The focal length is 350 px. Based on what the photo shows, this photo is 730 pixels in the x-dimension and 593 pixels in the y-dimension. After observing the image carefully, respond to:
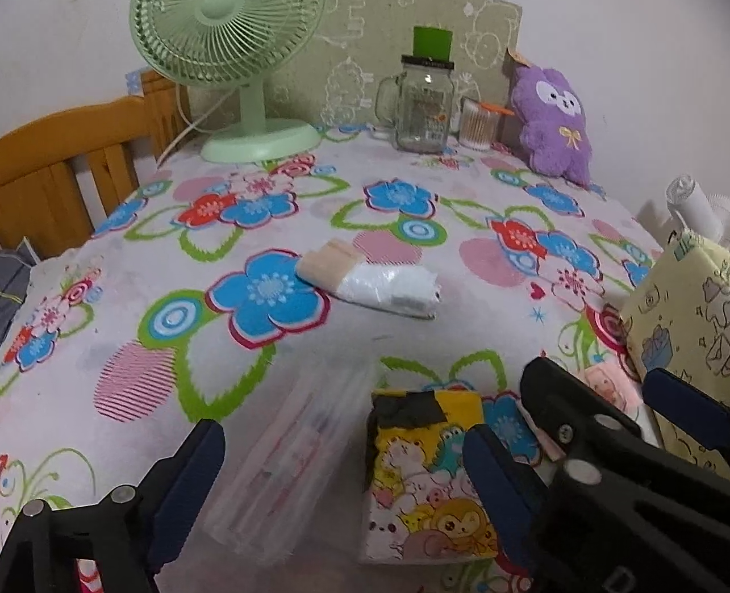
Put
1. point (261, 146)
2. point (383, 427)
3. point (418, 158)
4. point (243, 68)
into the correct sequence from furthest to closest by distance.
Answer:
point (418, 158) > point (261, 146) > point (243, 68) > point (383, 427)

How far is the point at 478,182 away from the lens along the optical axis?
39.6 centimetres

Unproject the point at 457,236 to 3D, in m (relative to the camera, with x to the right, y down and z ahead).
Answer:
(0.080, -0.053, 0.292)

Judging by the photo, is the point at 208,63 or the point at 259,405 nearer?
the point at 259,405

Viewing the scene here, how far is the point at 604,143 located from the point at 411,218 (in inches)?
23.07

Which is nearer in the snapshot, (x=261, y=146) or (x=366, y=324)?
(x=366, y=324)

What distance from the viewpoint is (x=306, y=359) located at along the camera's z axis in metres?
0.184

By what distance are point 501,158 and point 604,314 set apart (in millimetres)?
347

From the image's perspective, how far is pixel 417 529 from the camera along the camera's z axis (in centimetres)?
10.1

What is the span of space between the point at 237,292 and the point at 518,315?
189mm

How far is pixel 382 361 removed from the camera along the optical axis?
0.614 ft

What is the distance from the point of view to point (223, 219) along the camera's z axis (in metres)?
0.293

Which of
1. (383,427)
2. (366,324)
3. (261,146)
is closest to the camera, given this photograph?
(383,427)

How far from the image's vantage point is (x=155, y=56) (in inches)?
10.66

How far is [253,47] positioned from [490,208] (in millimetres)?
305

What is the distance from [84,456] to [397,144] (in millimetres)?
479

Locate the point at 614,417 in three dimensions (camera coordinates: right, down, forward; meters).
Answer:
(0.064, 0.028, 0.068)

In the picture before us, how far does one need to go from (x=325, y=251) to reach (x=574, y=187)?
0.436 m

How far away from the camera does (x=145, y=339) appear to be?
184 mm

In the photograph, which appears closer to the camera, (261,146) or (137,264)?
(137,264)

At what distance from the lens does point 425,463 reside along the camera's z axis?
0.394 ft

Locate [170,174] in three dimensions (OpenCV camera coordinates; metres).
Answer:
(-0.247, -0.165, 0.385)

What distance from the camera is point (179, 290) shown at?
0.220m
